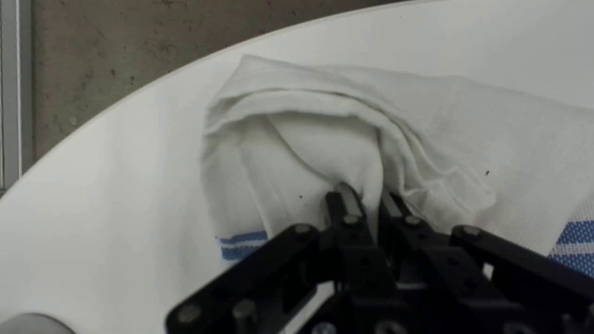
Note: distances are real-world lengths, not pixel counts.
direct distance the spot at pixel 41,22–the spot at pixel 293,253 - 138.2 centimeters
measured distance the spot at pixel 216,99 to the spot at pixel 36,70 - 129.1 centimeters
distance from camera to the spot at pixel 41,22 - 110.0 centimeters
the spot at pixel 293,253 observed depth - 10.6 centimeters
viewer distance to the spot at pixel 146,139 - 21.1 centimeters
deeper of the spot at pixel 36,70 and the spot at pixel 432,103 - The spot at pixel 36,70
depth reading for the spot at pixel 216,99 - 16.4 centimeters
